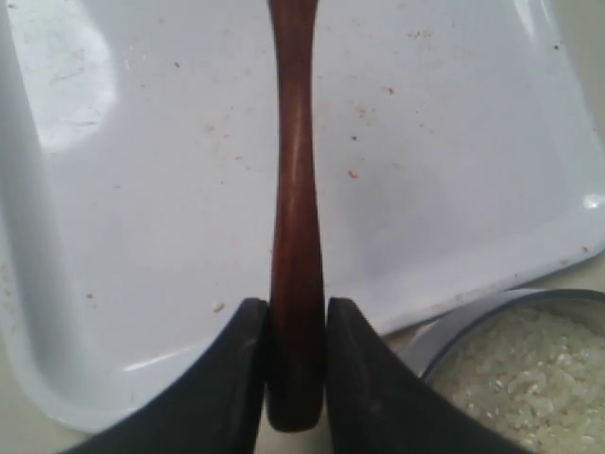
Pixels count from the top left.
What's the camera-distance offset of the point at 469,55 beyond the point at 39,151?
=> Roughly 0.060 metres.
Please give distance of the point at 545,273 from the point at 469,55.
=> Roughly 0.108 metres.
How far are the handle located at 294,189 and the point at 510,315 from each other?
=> Roughly 0.091 metres.
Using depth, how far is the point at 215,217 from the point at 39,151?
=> Roughly 0.065 metres.
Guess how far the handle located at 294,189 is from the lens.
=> Roughly 0.108 metres.
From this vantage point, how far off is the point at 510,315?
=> Roughly 0.152 metres.
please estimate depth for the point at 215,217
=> Roughly 0.178 metres.
